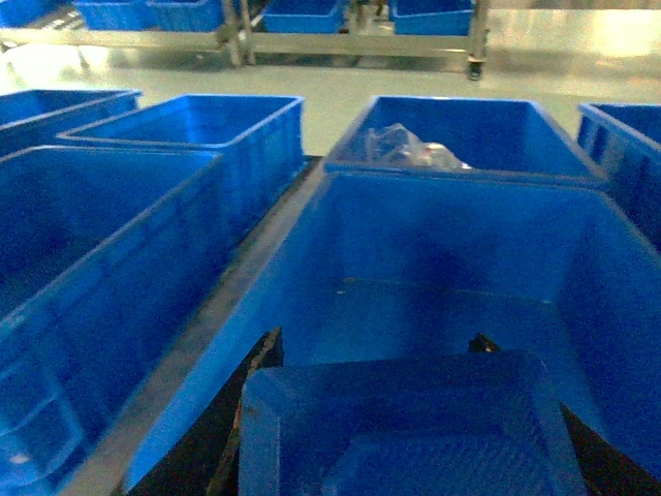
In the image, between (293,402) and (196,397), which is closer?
(293,402)

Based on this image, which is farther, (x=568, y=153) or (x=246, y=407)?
(x=568, y=153)

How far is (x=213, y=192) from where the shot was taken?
57.1 centimetres

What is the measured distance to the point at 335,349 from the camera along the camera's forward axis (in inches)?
19.06

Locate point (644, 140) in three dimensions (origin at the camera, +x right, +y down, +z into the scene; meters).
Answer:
(0.444, -0.173, 0.601)

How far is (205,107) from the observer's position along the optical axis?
3.358ft

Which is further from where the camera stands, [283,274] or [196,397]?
[283,274]

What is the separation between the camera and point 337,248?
0.546 metres

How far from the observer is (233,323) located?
280mm

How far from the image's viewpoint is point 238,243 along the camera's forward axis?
69.4cm

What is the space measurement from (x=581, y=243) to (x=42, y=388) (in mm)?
536

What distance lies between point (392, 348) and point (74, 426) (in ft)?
1.039

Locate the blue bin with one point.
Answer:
[453,269]

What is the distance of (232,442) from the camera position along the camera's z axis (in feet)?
0.199

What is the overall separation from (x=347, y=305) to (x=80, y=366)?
0.996 ft

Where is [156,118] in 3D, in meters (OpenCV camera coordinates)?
(-0.401, -0.309, 0.914)

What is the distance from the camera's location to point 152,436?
20.7cm

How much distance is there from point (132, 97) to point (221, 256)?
646 millimetres
